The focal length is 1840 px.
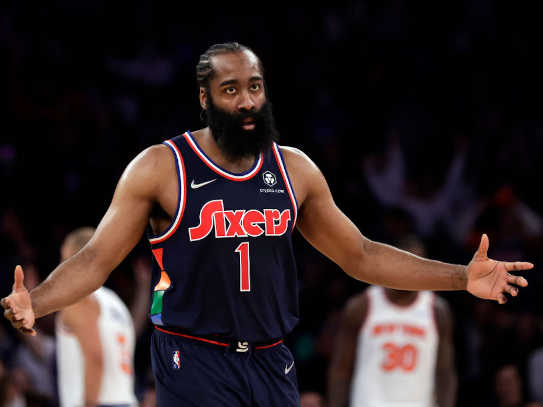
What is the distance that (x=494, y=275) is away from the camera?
7270 millimetres

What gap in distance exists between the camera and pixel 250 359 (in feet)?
23.5

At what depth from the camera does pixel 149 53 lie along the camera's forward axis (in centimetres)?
2331

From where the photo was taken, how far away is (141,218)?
7123mm

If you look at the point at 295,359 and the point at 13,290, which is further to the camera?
the point at 295,359

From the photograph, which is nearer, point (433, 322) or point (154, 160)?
point (154, 160)

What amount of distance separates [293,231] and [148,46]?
3.28 meters

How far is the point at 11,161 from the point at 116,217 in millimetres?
13657

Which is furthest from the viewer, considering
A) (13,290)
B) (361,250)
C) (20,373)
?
(20,373)

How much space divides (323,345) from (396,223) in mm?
1448

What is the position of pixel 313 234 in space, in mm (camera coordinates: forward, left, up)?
(7911, -179, -131)

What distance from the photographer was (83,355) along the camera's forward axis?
11753mm

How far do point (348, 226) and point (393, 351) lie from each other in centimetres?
505

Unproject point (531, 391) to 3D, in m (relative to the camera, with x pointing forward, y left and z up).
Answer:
(17.20, -2.42, -1.76)

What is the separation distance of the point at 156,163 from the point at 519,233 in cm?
1268

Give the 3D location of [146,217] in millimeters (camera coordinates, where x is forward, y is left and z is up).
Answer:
(7174, 487, -54)

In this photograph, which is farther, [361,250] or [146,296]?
[146,296]

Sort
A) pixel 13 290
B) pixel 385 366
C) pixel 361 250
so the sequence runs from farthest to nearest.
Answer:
pixel 385 366, pixel 361 250, pixel 13 290

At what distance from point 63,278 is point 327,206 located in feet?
4.47

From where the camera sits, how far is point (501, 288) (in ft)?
23.7

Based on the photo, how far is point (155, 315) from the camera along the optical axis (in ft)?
23.8

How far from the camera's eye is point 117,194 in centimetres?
716

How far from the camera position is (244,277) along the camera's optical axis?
7058 millimetres
